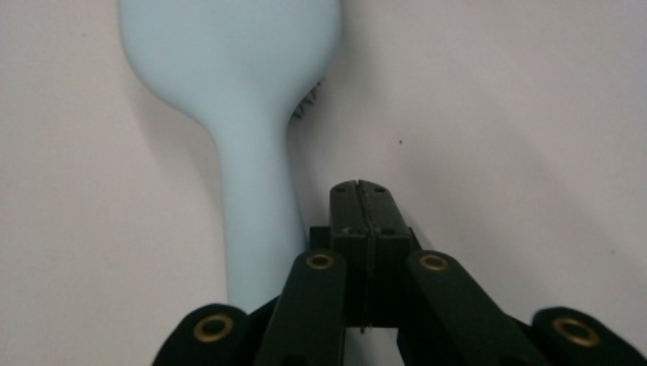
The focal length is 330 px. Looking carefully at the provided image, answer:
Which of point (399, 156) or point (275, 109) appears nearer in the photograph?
point (275, 109)

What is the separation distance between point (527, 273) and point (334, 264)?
0.086 m

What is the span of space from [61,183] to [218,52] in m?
0.082

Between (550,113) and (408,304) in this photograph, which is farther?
(550,113)

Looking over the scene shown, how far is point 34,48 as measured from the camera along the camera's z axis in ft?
0.471

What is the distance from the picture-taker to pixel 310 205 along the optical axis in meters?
0.123

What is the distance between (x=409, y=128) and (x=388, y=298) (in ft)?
0.258

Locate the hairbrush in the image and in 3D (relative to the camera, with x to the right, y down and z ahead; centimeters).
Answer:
(237, 75), at (-2.6, -3.3, 10.1)

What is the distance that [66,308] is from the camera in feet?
0.361

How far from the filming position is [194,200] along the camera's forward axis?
0.123 m

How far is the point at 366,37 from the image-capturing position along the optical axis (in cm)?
14.9

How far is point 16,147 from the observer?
12.8cm

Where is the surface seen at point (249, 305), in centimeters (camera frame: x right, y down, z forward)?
(-1.8, 3.1, 8.3)

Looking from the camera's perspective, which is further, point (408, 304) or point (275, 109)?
point (275, 109)

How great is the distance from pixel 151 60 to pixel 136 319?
8.4 centimetres

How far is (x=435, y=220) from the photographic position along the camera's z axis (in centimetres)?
12.2

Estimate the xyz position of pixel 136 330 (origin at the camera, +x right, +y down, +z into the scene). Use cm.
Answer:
(-6.1, 4.9, 10.8)

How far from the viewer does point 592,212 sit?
0.409ft
